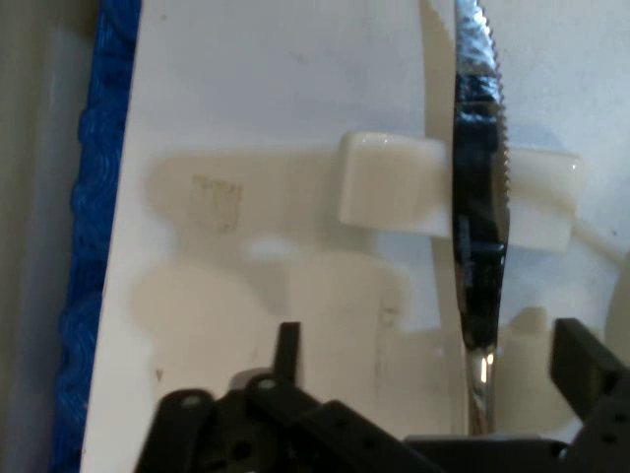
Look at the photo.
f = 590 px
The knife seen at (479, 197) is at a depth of 0.19 m.
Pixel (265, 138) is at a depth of 0.22 m.
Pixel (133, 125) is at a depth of 0.23 m.
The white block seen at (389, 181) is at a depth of 0.20 m.
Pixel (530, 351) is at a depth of 0.21 m.
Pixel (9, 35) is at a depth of 0.45 m.
